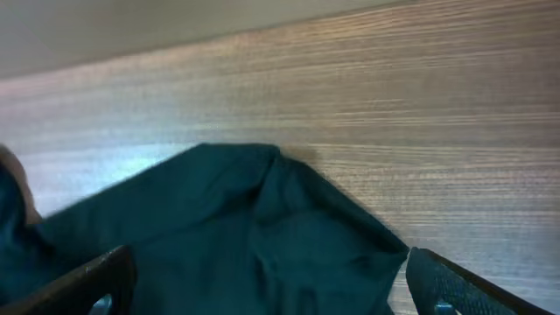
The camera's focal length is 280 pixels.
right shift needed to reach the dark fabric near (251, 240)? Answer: no
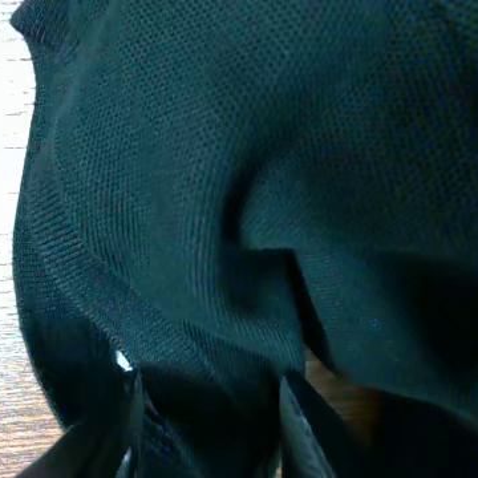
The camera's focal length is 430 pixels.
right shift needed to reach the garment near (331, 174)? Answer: yes
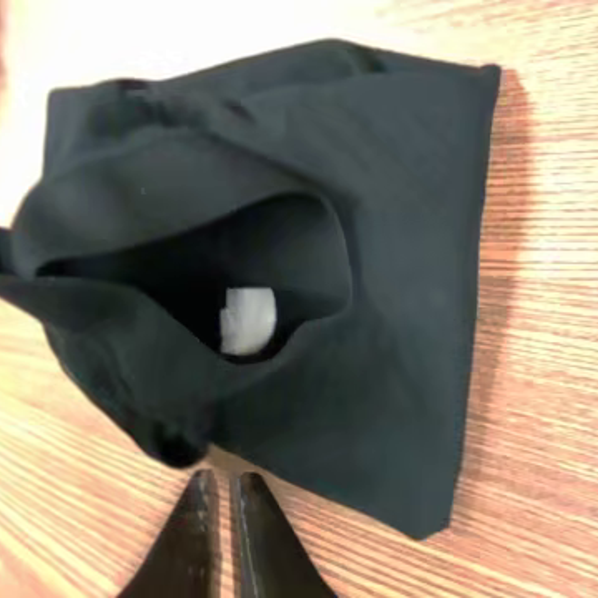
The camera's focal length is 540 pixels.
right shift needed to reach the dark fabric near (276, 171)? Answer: yes
